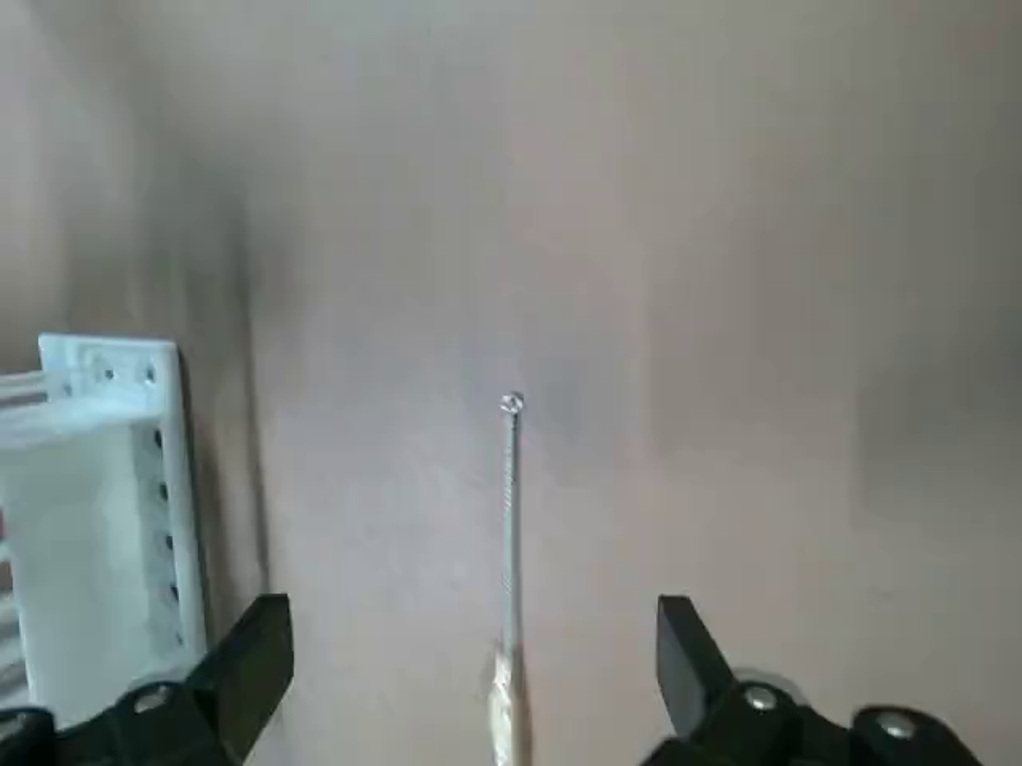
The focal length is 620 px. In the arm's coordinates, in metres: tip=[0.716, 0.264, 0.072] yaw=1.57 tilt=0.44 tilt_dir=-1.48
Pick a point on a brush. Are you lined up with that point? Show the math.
Brush: at (508, 529)
Spot straight below the gripper: (574, 510)
Error right in the picture ≈ -0.026 m
Error up in the picture ≈ -0.011 m
Picture right, in the arm's axes = (cos(yaw), sin(yaw)) = (cos(1.57), sin(1.57)) = (0.001, 1.000)
Picture up, in the arm's axes = (-sin(yaw), cos(yaw)) = (-1.000, 0.001)
Move = error right · picture right + error up · picture up = -0.026 · (0.001, 1.000) + (-0.011) · (-1.000, 0.001) = (0.011, -0.026) m
New position = tip + move = (0.716, 0.264) + (0.011, -0.026) = (0.727, 0.238) m
Length of the move = √(0.011² + (-0.026)²) = 0.028 m
Lined up (within 0.02 m)? 0.028 ≥ 0.02, so no
